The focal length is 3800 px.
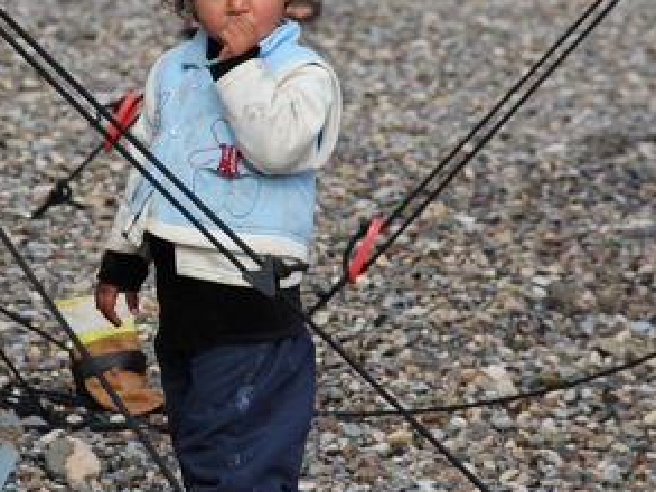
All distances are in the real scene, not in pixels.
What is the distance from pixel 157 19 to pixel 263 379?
8.79 meters

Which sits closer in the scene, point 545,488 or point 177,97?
point 177,97

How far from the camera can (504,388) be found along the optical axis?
8.67 meters

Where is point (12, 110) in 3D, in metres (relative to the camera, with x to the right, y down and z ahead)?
(-1.06, -0.46, 12.75)

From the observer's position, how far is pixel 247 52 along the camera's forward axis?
600cm

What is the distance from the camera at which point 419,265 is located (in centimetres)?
1013

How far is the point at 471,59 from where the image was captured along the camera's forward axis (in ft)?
46.9

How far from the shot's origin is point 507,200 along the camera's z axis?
11135mm

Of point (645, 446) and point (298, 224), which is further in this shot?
point (645, 446)

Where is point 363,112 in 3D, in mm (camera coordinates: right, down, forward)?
(121, -451, 12861)

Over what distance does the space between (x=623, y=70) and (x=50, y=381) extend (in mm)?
5963

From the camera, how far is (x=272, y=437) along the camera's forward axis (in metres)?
6.22

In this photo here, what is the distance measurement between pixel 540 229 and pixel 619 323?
48.0 inches

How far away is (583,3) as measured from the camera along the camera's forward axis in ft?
52.7

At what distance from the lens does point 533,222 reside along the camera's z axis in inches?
424

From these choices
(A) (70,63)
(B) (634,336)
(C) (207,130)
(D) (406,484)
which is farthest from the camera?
(A) (70,63)

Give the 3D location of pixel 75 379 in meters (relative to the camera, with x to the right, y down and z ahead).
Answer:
(-0.54, 0.28, 8.03)

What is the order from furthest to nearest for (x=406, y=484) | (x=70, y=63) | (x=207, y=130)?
(x=70, y=63), (x=406, y=484), (x=207, y=130)

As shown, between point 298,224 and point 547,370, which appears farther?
point 547,370

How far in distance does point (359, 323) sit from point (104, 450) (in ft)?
5.47

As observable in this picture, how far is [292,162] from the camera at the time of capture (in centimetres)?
593

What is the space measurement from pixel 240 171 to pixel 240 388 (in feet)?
1.28

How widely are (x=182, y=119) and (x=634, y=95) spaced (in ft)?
24.5
